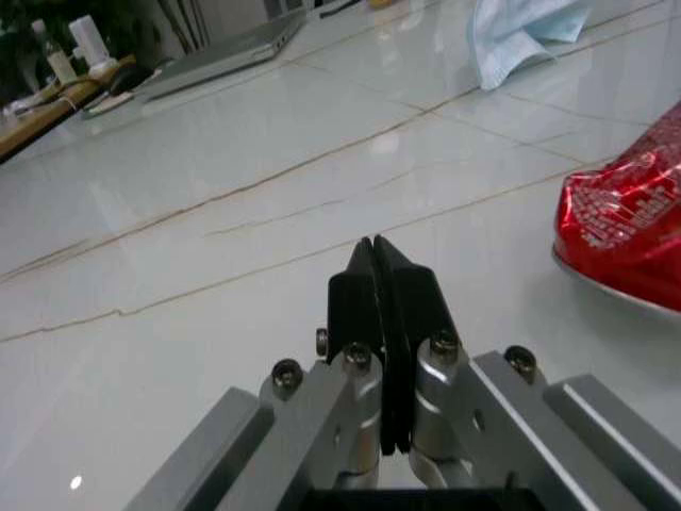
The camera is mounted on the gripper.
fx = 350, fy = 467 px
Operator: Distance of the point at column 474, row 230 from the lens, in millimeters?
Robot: 184 mm.
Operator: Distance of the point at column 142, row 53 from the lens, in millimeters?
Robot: 2496 mm.
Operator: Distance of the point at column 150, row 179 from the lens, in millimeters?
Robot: 385 mm.
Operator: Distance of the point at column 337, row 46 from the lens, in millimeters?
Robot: 489 mm.
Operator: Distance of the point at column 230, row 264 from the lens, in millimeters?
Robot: 234 mm.
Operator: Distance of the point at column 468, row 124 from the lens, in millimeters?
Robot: 253 mm.
